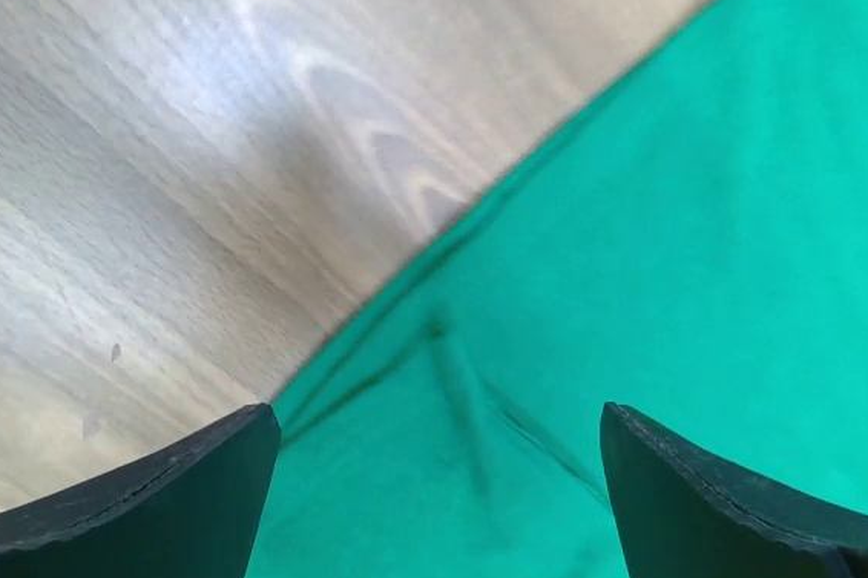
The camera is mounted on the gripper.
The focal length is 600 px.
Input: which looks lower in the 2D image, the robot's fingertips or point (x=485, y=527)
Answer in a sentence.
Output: In the 2D image, point (x=485, y=527) appears lower than the robot's fingertips.
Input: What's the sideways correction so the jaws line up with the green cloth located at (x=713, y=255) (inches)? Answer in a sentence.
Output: Measured sideways from the fingers, the position of the green cloth located at (x=713, y=255) is 4.2 inches right.
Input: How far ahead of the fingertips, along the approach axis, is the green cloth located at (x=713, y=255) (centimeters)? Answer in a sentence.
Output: Counting only the direction the gripper points, the green cloth located at (x=713, y=255) is ahead of the jaw tips by 9.7 centimeters.
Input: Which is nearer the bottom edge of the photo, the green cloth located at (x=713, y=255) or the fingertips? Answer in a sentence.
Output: The fingertips are nearer the bottom of the photo than the green cloth located at (x=713, y=255).
